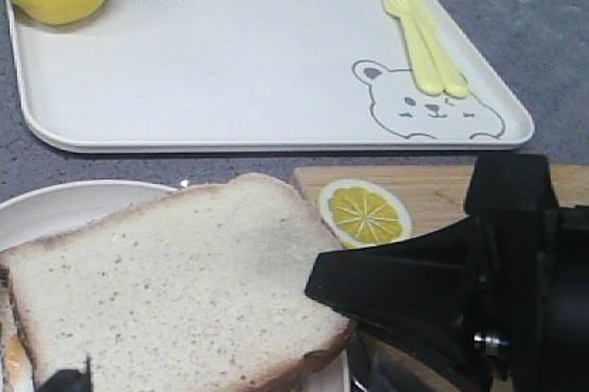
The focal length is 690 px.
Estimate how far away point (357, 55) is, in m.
0.556
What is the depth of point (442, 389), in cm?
34.6
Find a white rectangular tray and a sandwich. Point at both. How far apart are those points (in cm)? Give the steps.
White rectangular tray: at (245, 45), depth ≈ 52.8 cm
Sandwich: at (176, 293), depth ≈ 29.5 cm
Offset in the image plane ≈ 17.6 cm
Depth offset = 52.8 - 29.5 = 23.3 cm
Total distance = √(offset in the image plane² + depth offset²) = √(17.6² + 23.3²) = 29.2 cm
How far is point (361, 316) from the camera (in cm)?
27.4
